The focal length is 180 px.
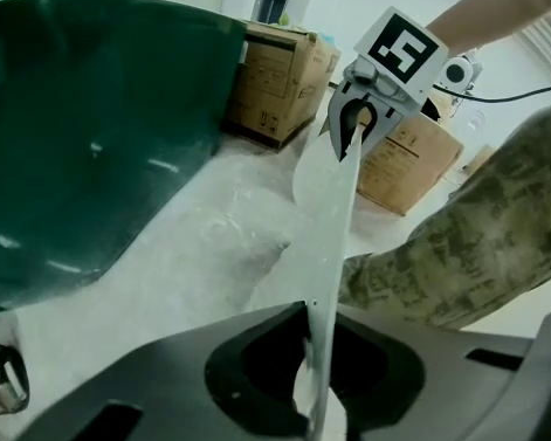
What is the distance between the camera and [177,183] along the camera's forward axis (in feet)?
1.961

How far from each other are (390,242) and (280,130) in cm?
73.4

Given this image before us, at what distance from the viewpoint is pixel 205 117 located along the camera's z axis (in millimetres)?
533

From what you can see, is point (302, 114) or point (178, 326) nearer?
point (178, 326)

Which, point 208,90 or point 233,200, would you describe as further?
point 233,200

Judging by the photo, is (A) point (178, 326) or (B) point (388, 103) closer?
(B) point (388, 103)

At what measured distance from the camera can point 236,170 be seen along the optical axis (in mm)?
757

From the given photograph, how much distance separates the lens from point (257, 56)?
57.2cm

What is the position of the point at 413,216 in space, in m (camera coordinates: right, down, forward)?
(0.778, -0.014, 0.818)

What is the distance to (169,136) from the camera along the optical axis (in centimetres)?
42.4

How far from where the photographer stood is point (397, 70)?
12.4cm

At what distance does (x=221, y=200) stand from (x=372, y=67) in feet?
1.962

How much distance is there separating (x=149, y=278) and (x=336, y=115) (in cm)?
58.4

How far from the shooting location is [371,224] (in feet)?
2.368

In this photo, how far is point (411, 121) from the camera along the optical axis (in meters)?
0.487

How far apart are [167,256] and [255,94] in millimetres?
739

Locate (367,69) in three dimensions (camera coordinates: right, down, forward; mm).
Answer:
(98, -173, 143)
